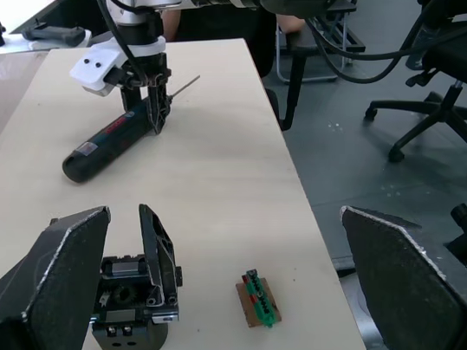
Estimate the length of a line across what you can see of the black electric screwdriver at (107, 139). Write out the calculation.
Physical size ≈ 3.5 cm
Opposite edges: (100, 130), (119, 154)
Size in pixels = √((119 − 100)² + (154 − 130)²) = 31 px
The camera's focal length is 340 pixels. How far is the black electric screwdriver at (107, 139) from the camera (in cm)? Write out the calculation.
Distance = focal length × physical size / size in pixels = 340 × 3.5 / 31 = 38.4 cm
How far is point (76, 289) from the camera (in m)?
0.075
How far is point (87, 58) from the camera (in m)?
0.388
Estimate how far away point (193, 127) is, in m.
0.464
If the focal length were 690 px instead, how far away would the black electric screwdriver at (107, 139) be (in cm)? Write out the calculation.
Distance = focal length × physical size / size in pixels = 690 × 3.5 / 31 = 77.9 cm
